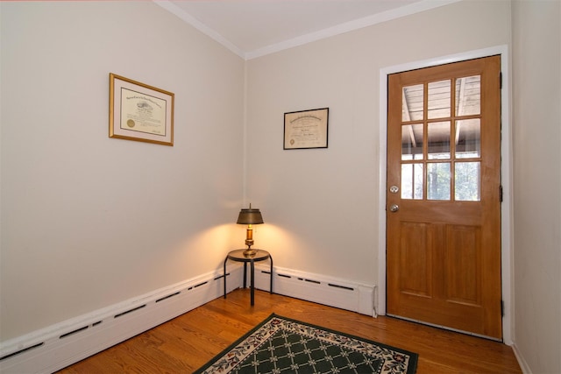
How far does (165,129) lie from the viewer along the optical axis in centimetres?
229

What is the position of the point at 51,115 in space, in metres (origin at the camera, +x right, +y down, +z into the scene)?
(-1.35, -0.42, 1.66)

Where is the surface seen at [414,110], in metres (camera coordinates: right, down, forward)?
(1.12, -0.64, 2.35)

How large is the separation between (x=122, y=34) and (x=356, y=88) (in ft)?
6.26

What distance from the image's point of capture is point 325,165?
270 cm

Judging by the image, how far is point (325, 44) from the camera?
272 centimetres

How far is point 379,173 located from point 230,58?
6.37 ft

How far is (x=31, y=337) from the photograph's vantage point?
1.58 meters

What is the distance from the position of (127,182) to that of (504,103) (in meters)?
2.79

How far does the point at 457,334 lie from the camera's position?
213 cm

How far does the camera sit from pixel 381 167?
2.43m

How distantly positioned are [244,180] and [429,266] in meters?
1.98

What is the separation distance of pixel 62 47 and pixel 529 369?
10.9ft

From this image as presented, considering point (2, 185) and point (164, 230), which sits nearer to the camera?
point (2, 185)

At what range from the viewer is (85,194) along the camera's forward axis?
182 centimetres

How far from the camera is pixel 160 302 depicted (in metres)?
2.23

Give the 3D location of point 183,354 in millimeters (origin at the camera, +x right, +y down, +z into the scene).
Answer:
(-635, 1097, 1845)

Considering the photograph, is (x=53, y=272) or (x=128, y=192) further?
(x=128, y=192)

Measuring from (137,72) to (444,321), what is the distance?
3039mm

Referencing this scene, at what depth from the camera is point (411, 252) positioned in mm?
2342

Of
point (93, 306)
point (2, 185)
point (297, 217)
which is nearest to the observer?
point (2, 185)

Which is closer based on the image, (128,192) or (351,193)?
(128,192)

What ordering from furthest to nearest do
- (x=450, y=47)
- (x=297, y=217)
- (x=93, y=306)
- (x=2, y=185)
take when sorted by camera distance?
(x=297, y=217), (x=450, y=47), (x=93, y=306), (x=2, y=185)
